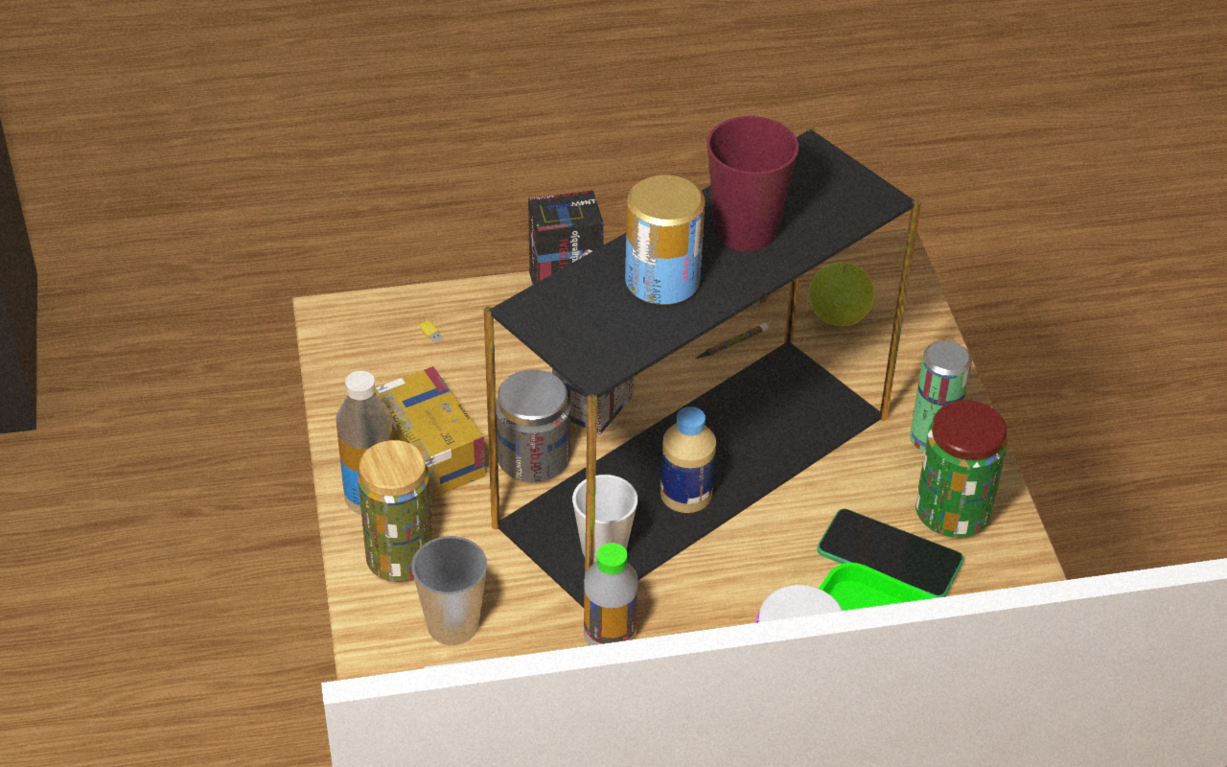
Query: what's the real distance the jar @ (533,426) to the can @ (938,385)
Round it.
Result: 44 centimetres
Query: Where along the depth axis is the box @ (435,429), counting from the camera? Round it.
Result: 231 centimetres
Query: What's the distance from my viewpoint to the can @ (938,385)? Round it.
Result: 231 centimetres
Query: From this vantage point, how far off is the surface at (758,407)? Round it.
Result: 243 centimetres
